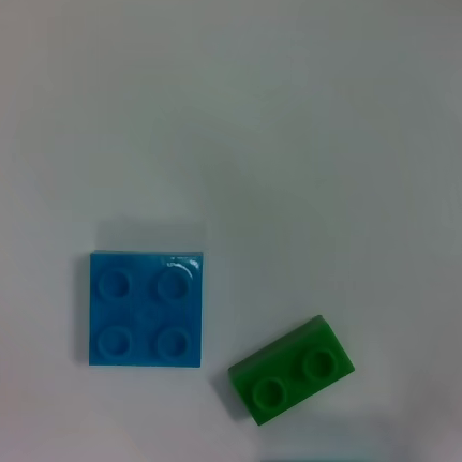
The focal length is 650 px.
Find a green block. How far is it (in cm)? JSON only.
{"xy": [291, 383], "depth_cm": 17.9}
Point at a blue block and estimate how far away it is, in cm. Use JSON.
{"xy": [146, 311], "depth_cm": 18.0}
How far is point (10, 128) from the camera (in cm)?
18.5
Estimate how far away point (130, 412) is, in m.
0.19
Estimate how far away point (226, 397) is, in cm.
18.8
